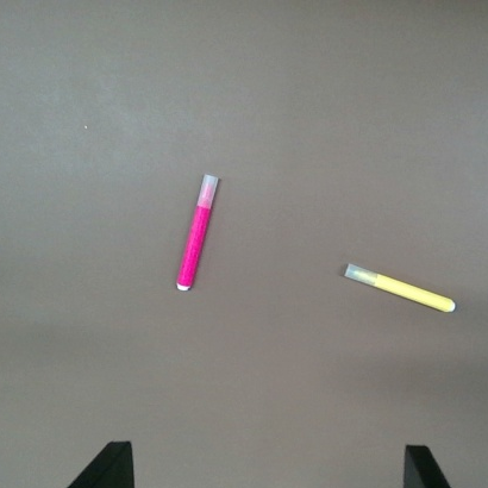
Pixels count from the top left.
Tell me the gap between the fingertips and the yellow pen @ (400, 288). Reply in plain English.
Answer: My estimate: 38.8 centimeters.
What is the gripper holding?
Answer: The gripper isn't holding anything.
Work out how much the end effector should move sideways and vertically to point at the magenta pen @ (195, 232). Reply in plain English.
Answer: 10.6 centimeters left and 8.0 centimeters up, then it's aligned.
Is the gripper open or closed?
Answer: It's open.
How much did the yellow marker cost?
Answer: I can't tell its price from the photo.
